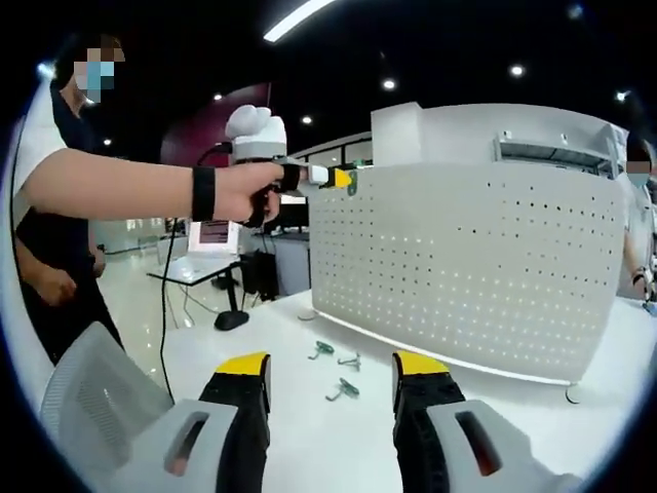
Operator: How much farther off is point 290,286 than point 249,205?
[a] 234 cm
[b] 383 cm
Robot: a
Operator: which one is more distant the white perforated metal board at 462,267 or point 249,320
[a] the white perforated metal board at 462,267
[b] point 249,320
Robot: b
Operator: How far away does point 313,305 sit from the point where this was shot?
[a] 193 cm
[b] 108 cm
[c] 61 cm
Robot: c
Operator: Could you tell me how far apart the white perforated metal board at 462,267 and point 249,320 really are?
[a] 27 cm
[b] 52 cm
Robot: b
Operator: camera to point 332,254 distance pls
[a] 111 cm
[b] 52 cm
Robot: b
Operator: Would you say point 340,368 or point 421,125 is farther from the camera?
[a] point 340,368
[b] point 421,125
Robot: b
